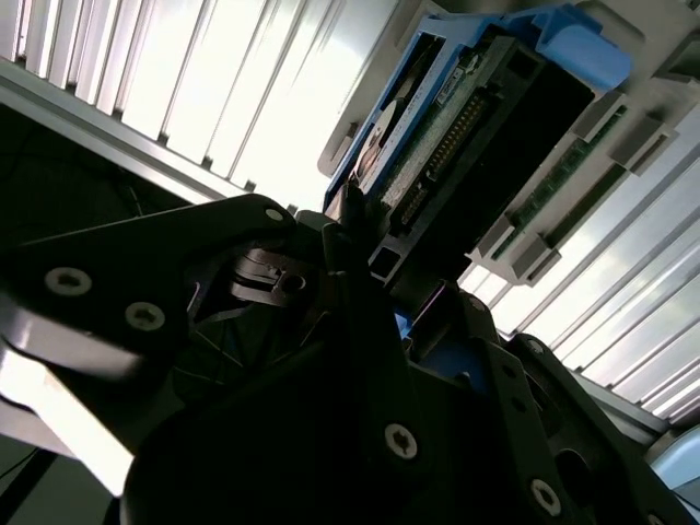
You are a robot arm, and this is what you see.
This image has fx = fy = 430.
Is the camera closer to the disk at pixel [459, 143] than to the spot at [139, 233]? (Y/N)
N.
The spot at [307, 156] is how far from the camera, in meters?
Somewhere near 0.352 m.
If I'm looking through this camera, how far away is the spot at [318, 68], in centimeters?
Depth: 31.8 cm.
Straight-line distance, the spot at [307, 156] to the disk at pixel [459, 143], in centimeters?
Best guess: 24.5 cm.
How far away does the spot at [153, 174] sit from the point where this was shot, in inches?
14.6 in from the camera.
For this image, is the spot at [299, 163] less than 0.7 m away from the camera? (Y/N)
Y.
